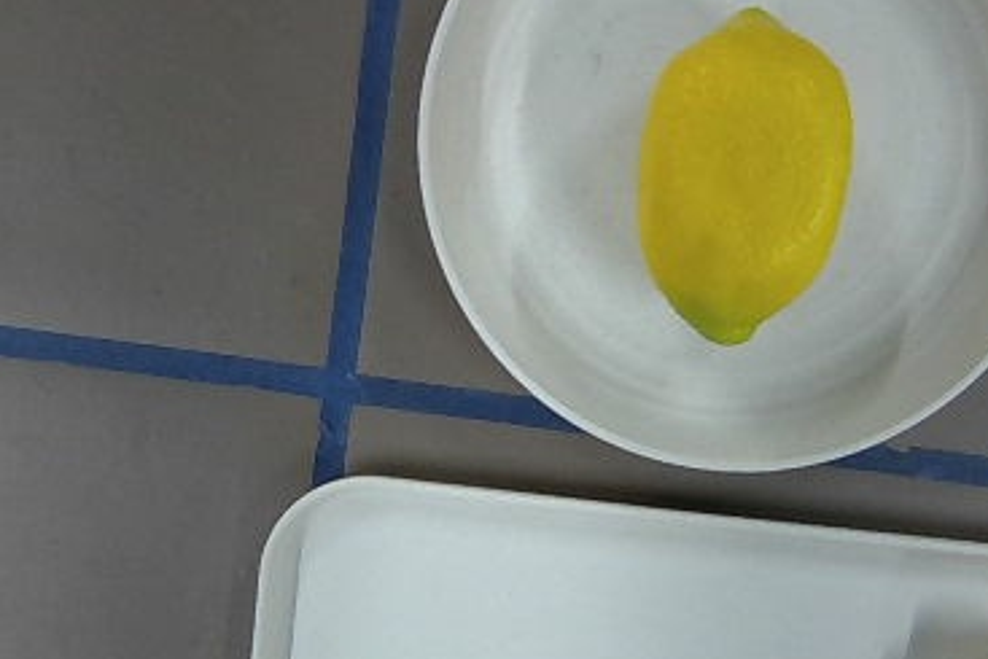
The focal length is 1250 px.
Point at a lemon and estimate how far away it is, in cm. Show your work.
Location: (747, 138)
Edges: (715, 339), (769, 13)
Span in pixels = √((769 - 715)² + (339 - 13)²) = 330 px
True span ≈ 9.2 cm
Depth = focal length × true span / span in pixels = 1250 × 9.2 / 330 = 34.8 cm
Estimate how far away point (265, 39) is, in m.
0.392
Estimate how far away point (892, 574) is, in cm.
40.8
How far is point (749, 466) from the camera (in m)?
0.383
